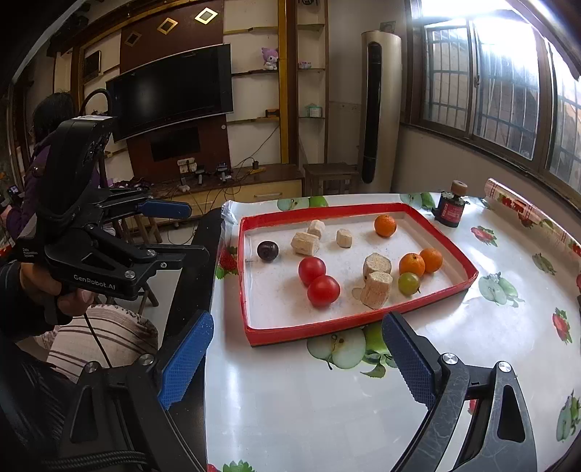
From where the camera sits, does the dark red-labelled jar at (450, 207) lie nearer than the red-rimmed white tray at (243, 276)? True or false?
false
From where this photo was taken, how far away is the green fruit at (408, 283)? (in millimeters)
Along the camera's viewing axis, the green fruit at (408, 283) is 235 mm out.
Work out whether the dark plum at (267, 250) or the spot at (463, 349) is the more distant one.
Between the dark plum at (267, 250) and the spot at (463, 349), the one lying at greater depth is the dark plum at (267, 250).
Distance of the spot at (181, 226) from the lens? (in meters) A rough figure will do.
The distance from the camera to the spot at (181, 226) is 1.86 m.
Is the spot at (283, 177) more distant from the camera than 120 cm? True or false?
true
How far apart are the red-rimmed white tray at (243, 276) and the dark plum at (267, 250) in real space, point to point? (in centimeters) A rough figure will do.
The distance from the red-rimmed white tray at (243, 276) to the dark plum at (267, 250) is 6 cm.
